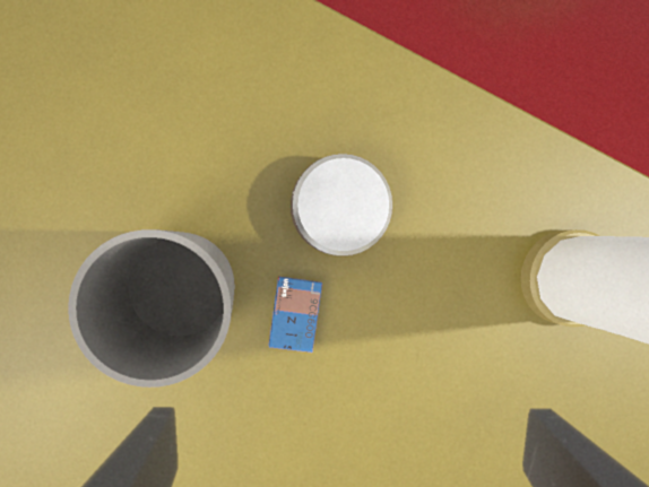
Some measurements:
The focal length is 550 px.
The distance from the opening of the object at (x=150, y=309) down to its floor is 14.2 cm.
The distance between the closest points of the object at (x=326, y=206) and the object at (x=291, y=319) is 2.7 cm.
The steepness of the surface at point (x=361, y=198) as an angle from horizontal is 0 deg.
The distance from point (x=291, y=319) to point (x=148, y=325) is 12.3 cm.
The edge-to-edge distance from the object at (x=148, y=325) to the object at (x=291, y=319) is 3.7 cm.
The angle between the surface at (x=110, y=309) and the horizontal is 90 deg.
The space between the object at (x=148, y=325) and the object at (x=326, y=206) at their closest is 6.6 cm.
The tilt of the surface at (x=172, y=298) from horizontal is 0 deg.
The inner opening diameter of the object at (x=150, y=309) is 8.8 cm.
